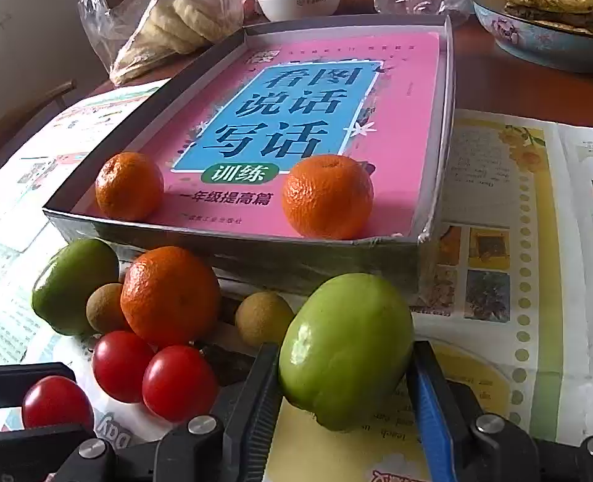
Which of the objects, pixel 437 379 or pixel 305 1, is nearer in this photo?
pixel 437 379

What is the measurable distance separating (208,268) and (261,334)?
0.115ft

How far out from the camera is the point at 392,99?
0.811 feet

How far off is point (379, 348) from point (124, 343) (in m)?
0.101

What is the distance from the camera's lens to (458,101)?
0.830 feet

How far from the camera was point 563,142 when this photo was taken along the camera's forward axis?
0.199m

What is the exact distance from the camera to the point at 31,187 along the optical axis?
13.00 inches

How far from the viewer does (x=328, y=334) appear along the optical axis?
3.99 inches

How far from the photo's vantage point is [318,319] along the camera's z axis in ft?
0.346

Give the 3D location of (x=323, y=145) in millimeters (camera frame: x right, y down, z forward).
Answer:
(15, -57, 223)

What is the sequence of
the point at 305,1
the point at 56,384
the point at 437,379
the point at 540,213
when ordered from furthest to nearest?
the point at 305,1 > the point at 540,213 > the point at 56,384 > the point at 437,379

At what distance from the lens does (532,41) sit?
261 mm

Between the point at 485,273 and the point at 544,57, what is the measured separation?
26.7 cm

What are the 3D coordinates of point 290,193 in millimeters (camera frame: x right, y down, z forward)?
(-2, -19, 155)

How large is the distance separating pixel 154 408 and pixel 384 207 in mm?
132

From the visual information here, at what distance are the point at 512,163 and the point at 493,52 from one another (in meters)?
0.205

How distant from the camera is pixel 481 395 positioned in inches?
4.54

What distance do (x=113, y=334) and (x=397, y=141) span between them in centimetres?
17.9

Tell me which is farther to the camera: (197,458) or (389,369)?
(389,369)

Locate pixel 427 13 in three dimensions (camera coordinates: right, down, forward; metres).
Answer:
(0.146, -0.274, 0.372)

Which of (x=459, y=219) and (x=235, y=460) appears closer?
(x=235, y=460)

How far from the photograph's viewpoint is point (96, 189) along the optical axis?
7.73 inches

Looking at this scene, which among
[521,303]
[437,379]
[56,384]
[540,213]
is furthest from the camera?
[540,213]
